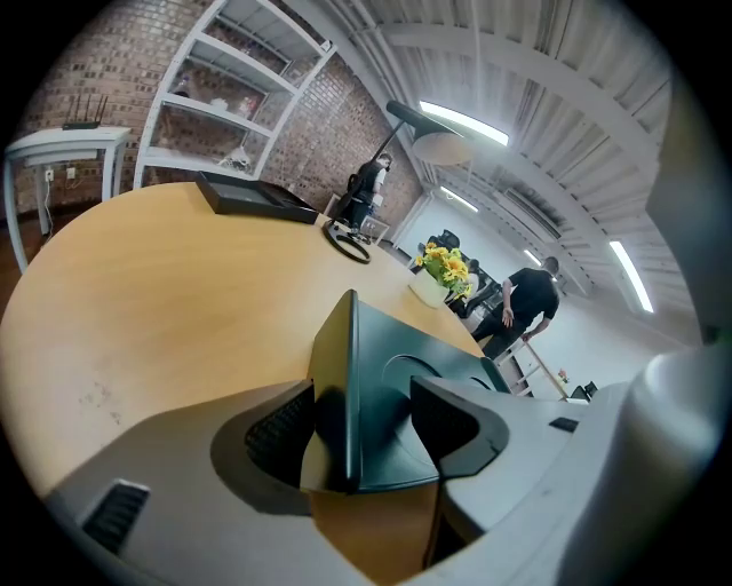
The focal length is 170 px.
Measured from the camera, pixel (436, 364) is 14 centimetres away.
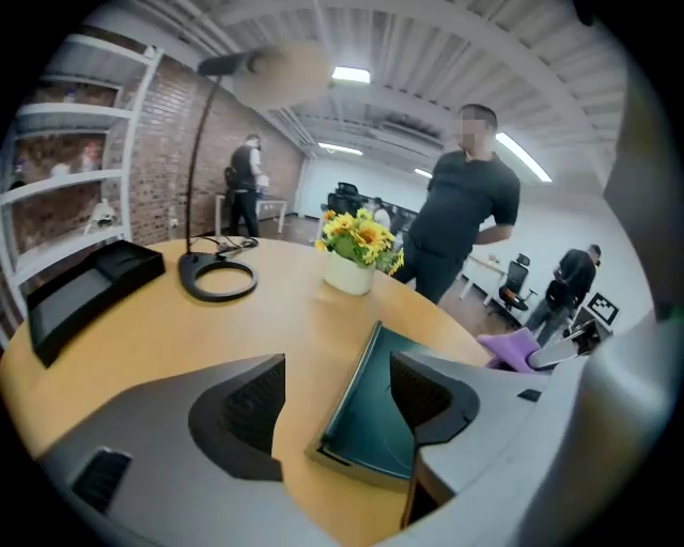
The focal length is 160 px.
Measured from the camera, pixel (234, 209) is 191 centimetres away.
